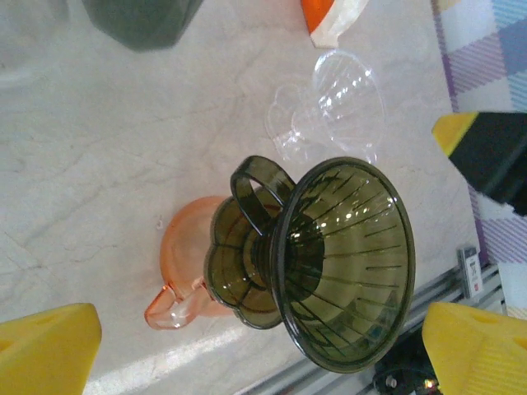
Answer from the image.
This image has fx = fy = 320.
If something were placed exactly halfway between the orange mug and the green dripper, would it appear to the right of the orange mug?
Yes
Sweeping across the picture rightward, which of the orange mug or the green dripper gets touched last?
The green dripper
